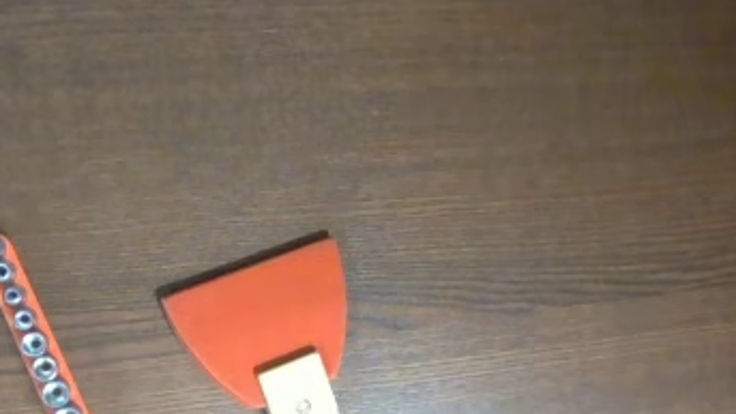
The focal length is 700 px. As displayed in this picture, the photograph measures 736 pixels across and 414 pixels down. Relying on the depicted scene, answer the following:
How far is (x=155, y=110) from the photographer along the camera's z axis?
358 millimetres

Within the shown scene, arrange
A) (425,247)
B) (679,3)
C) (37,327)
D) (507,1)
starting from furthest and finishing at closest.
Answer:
(679,3), (507,1), (425,247), (37,327)

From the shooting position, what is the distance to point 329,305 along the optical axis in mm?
374

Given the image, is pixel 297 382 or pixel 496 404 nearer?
pixel 297 382

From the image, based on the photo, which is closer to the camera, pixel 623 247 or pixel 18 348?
pixel 18 348

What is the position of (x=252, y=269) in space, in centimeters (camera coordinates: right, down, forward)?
(-6.2, 3.3, 36.1)

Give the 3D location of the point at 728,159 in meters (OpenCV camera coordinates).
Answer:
(0.224, -0.029, 0.484)

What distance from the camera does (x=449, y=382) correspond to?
400 mm

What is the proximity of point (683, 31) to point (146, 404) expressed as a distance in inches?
15.80

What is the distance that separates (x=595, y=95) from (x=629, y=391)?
180 millimetres

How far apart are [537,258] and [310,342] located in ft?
0.485

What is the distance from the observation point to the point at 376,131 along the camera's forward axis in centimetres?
40.1

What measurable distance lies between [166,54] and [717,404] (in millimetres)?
392

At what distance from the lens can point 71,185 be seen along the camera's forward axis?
338mm

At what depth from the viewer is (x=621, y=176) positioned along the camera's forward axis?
455 millimetres

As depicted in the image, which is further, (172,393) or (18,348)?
(172,393)

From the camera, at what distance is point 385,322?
390 mm

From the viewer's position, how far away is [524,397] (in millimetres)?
415

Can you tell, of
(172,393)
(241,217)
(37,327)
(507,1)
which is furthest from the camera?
(507,1)

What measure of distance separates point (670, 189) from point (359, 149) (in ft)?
0.668

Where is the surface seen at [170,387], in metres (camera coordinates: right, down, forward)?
(-0.102, 0.093, 0.345)

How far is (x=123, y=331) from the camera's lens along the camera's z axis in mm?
339

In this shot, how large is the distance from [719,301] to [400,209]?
218mm
